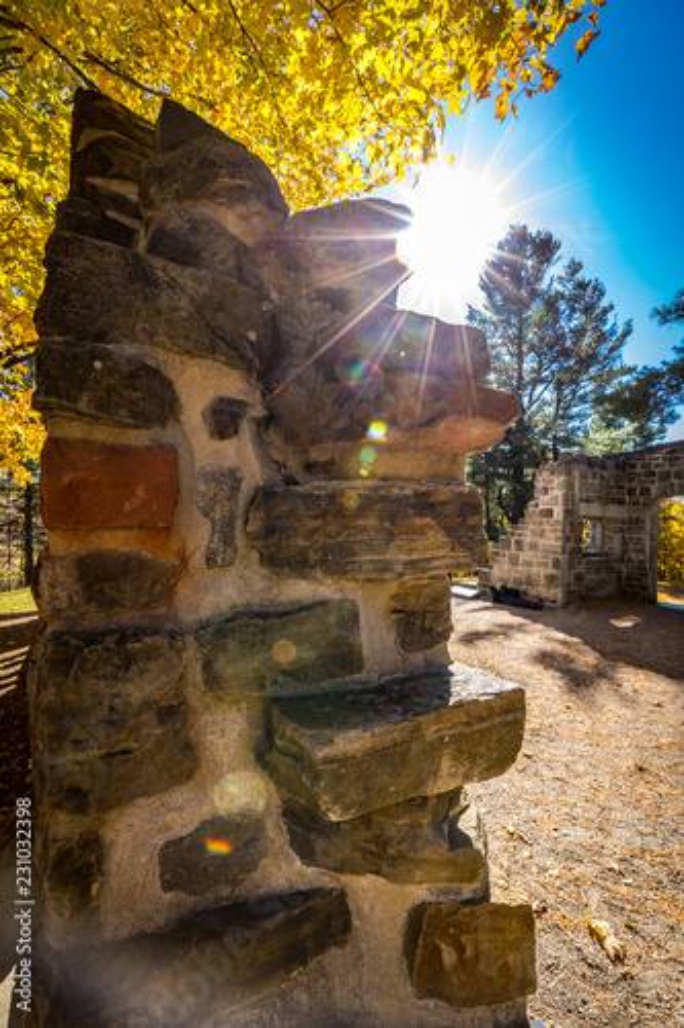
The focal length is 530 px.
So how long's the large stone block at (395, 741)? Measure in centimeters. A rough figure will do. I'd put the large stone block at (395, 741) at 47 centimeters.
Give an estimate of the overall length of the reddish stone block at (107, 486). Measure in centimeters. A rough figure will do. I'd guess 23 centimeters.
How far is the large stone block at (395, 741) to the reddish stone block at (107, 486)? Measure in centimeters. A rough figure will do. 66 centimeters or so.
